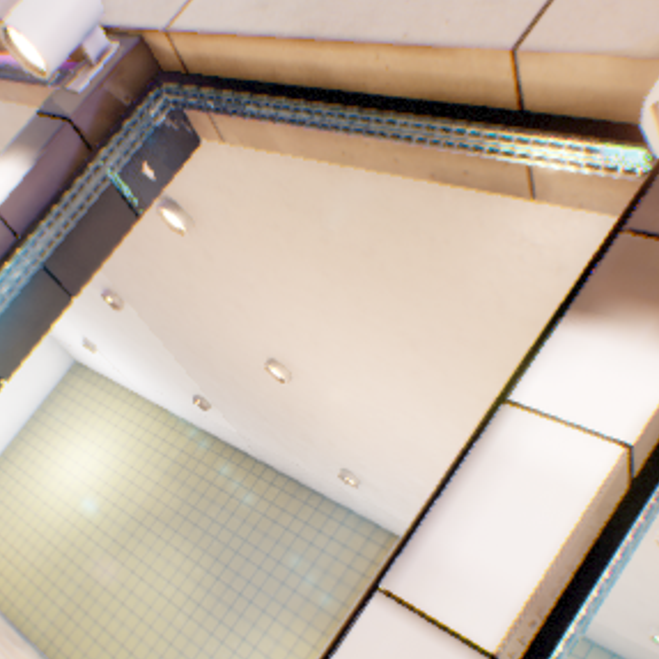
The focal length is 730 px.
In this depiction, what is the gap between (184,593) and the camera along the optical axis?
10.2 metres

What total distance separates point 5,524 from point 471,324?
10.7m

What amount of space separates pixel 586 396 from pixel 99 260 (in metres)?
2.81

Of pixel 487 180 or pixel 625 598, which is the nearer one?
pixel 487 180

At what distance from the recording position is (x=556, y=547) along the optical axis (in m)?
1.62

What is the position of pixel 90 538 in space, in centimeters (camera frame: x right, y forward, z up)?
(-395, 1134, -344)

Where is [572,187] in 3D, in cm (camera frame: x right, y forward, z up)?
(86, 295, 48)

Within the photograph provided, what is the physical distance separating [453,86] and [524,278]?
3.94 ft

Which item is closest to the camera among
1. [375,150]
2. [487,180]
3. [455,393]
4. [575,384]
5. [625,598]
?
[575,384]

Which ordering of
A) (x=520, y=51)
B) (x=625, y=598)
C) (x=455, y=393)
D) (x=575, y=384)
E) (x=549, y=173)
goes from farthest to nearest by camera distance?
(x=625, y=598)
(x=455, y=393)
(x=549, y=173)
(x=520, y=51)
(x=575, y=384)

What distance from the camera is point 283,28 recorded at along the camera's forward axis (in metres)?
3.27

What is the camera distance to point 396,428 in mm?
6524

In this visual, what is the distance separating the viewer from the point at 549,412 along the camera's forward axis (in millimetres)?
1838

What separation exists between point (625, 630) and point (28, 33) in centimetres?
715

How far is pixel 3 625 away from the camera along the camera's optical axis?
33.3ft

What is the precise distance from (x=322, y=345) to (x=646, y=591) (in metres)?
3.34

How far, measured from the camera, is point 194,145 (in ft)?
13.8

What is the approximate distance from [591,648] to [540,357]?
753cm

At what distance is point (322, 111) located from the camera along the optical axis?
3274 millimetres

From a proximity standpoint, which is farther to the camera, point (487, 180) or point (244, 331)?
point (244, 331)

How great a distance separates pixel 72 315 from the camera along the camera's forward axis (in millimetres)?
11012

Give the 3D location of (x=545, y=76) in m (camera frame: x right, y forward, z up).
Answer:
(0.66, 2.65, 0.77)
